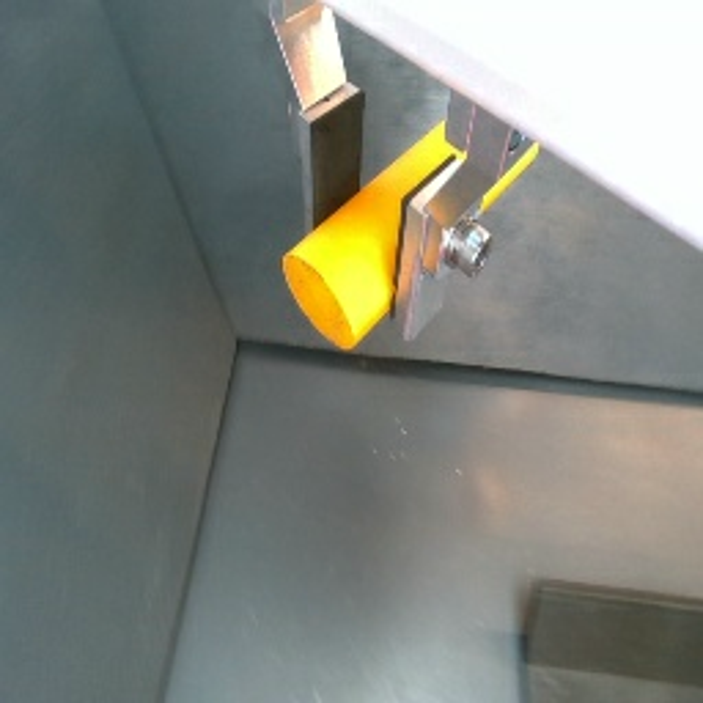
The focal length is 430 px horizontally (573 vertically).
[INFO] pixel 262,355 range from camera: 33.5 centimetres.
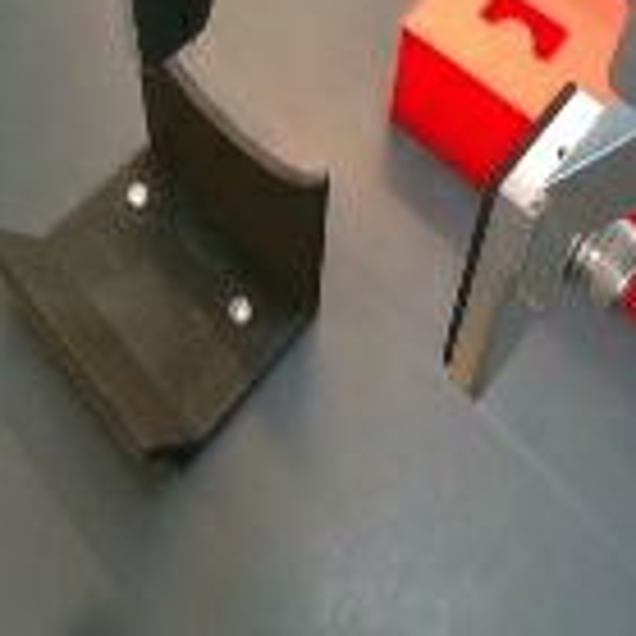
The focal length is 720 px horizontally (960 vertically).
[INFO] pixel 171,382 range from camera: 31.9 centimetres.
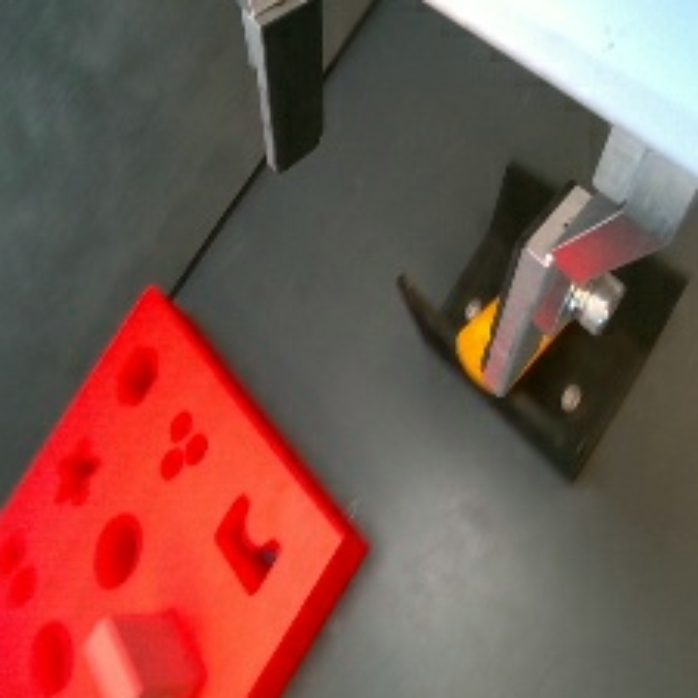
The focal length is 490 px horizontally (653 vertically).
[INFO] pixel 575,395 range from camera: 29.0 centimetres.
